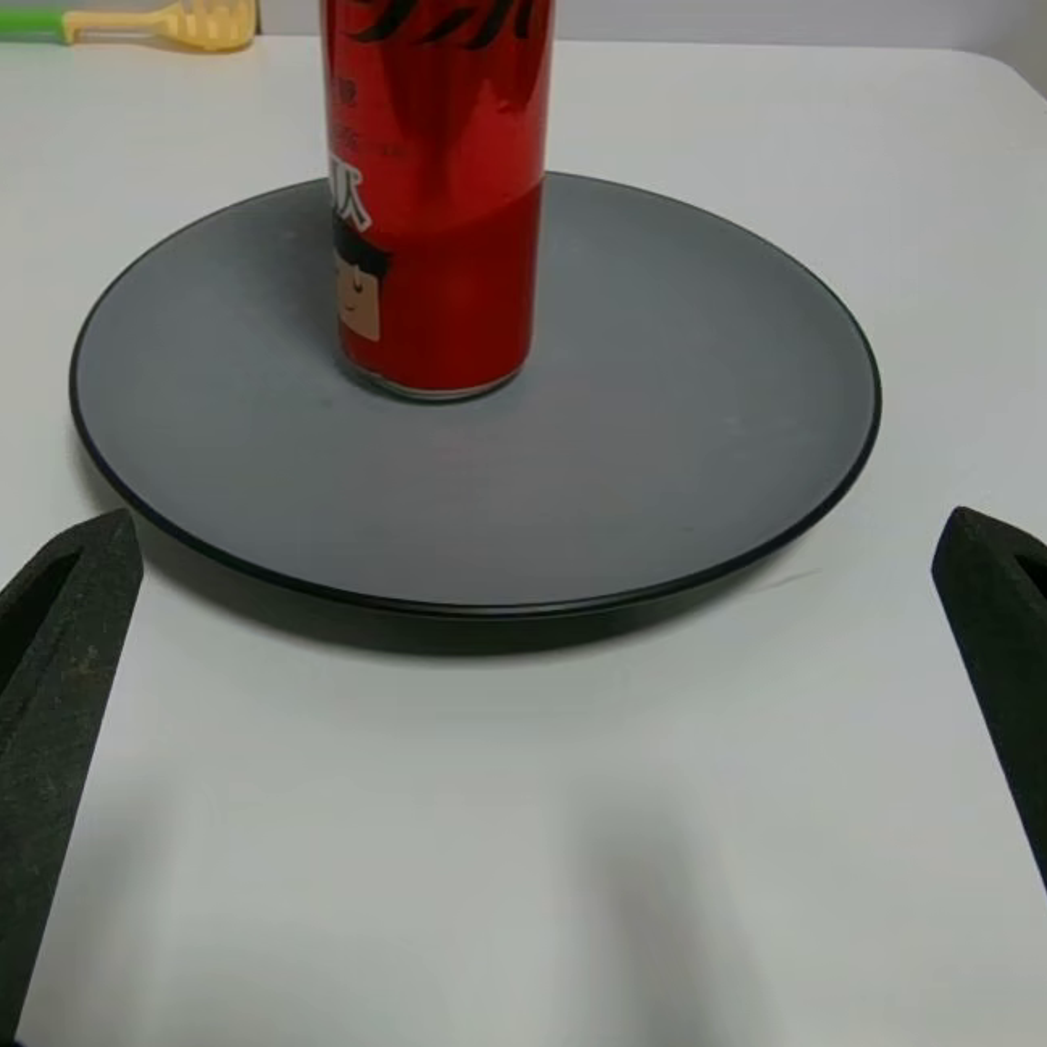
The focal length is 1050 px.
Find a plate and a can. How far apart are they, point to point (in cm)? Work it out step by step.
Plate: pixel (696, 436), depth ≈ 28.9 cm
Can: pixel (436, 212), depth ≈ 25.9 cm
Difference in the image plane ≈ 8.7 cm
Depth difference = 28.9 - 25.9 = 3.0 cm
Total distance = √(difference in the image plane² + depth difference²) = √(8.7² + 3.0²) = 9.2 cm
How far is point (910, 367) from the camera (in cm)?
33.8
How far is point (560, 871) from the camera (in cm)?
20.0
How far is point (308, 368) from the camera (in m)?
0.313
